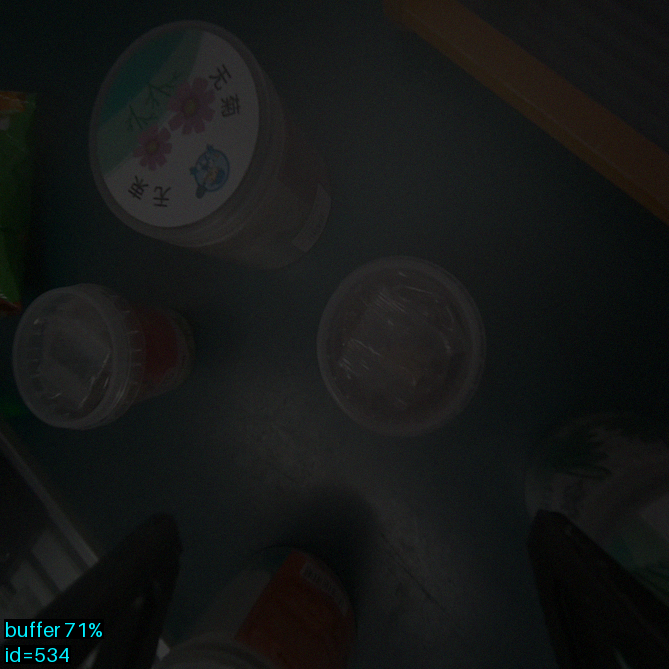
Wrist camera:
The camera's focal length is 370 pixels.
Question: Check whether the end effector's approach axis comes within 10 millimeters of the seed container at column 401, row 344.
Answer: no

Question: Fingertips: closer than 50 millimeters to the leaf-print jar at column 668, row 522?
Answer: no

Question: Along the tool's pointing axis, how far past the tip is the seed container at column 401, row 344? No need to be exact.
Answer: around 77 millimeters

